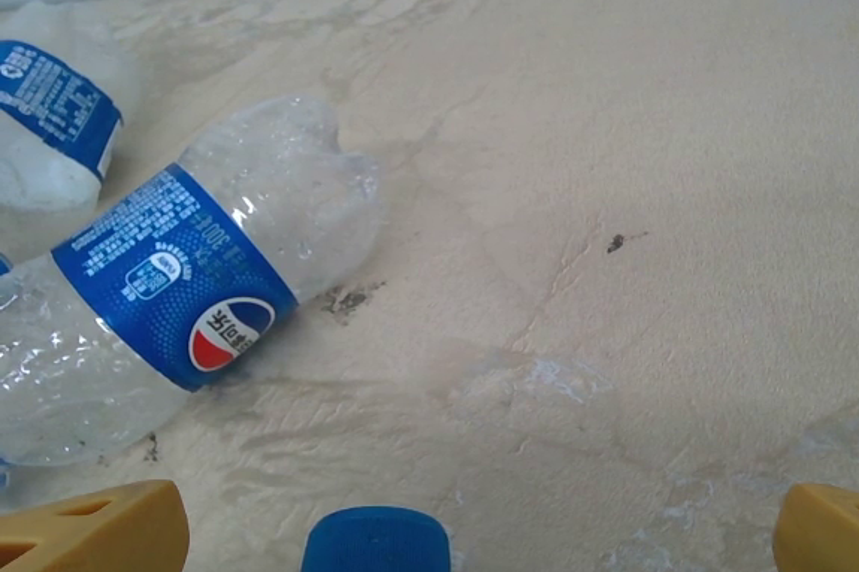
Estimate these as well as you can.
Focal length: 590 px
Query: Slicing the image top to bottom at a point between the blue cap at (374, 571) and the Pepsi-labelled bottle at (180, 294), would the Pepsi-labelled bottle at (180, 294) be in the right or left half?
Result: Left
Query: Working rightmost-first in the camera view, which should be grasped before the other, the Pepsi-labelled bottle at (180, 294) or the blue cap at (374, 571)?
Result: The blue cap
